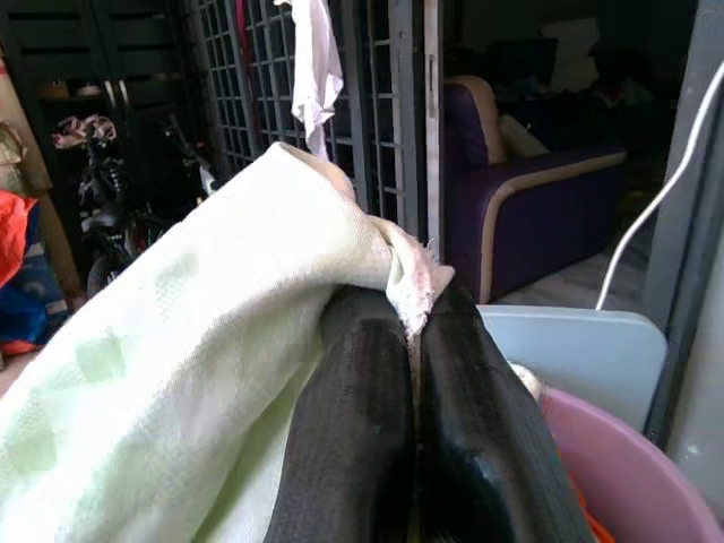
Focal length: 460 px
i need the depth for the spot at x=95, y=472 The camera is 0.082 m from the spot at x=95, y=472.
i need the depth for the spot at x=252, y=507 The camera is 0.088 m from the spot at x=252, y=507.
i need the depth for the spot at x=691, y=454 The camera is 0.887 m from the spot at x=691, y=454.
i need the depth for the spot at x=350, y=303 The camera is 0.081 m from the spot at x=350, y=303.
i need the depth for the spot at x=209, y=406 The camera is 0.084 m from the spot at x=209, y=406.
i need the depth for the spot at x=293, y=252 The camera is 0.086 m from the spot at x=293, y=252.
